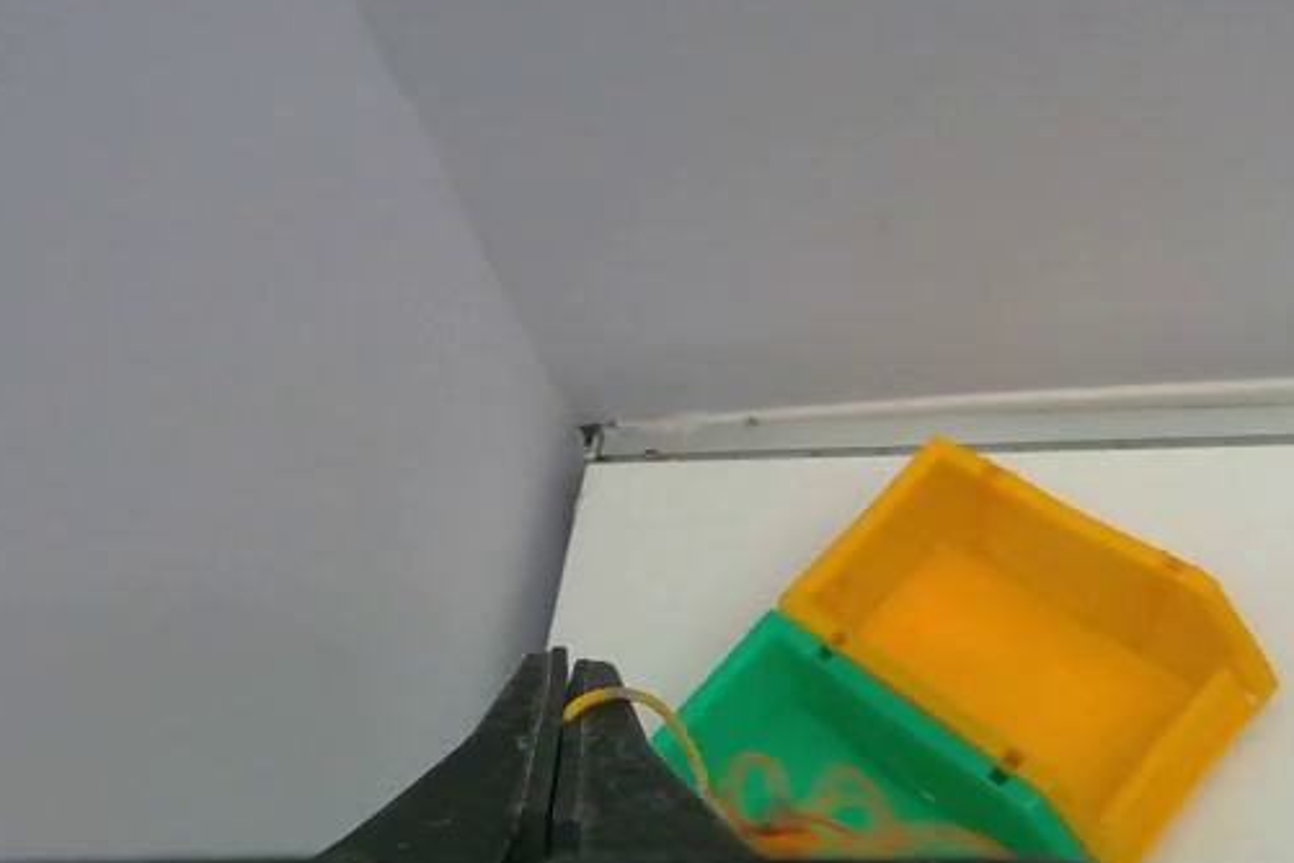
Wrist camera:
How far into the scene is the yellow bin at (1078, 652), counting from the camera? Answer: 493 mm
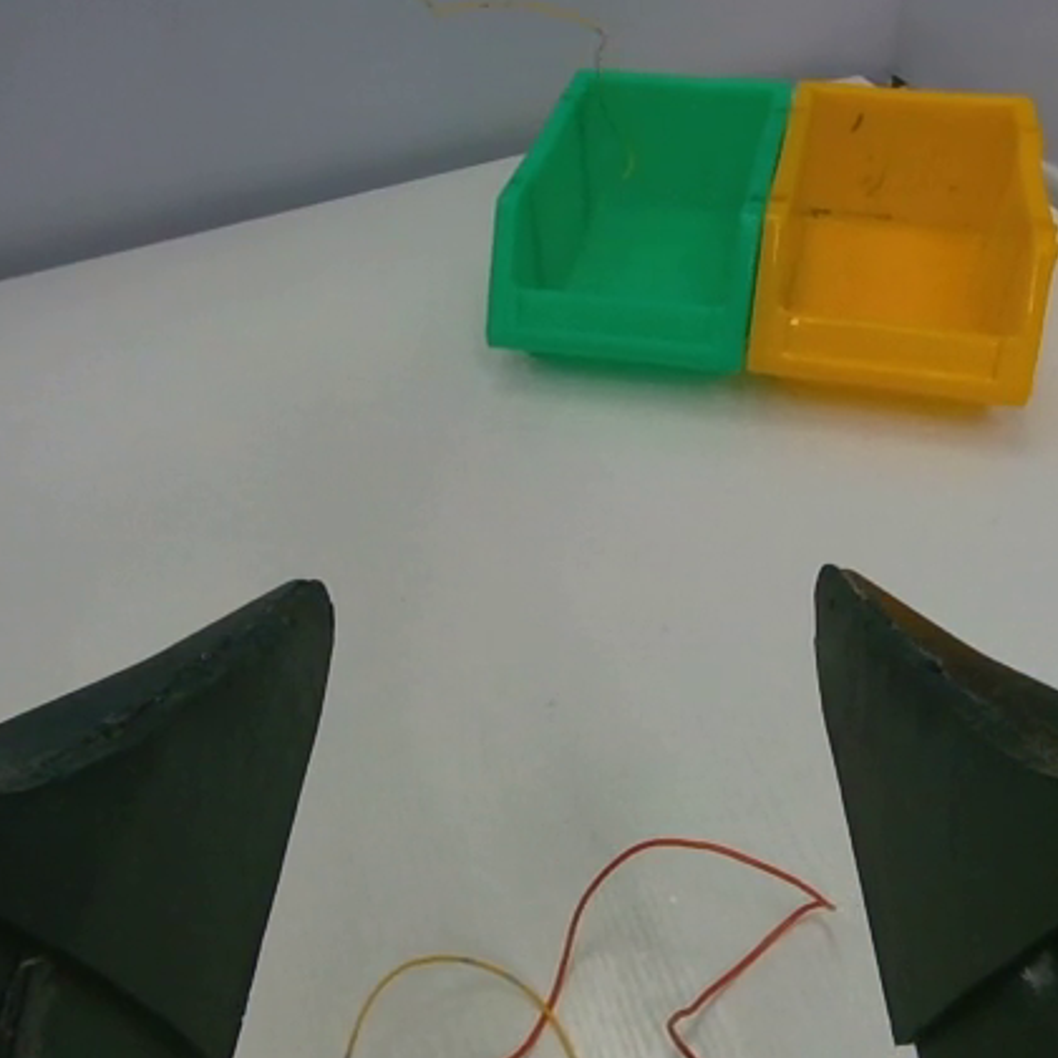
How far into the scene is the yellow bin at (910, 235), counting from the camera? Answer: 552 mm
